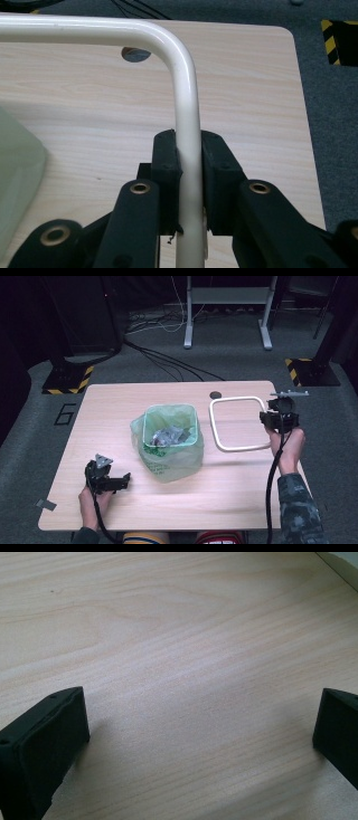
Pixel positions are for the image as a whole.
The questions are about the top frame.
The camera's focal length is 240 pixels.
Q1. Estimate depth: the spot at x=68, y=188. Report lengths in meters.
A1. 0.277 meters.

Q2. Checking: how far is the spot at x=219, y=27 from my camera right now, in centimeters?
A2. 42.2 centimeters.

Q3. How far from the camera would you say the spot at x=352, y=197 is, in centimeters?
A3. 100.5 centimeters.

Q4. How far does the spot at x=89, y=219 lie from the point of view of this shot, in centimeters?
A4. 26.0 centimeters.

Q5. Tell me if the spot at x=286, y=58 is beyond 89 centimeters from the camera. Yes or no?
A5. No.

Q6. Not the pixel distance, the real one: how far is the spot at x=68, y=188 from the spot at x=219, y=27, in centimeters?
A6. 34.9 centimeters.

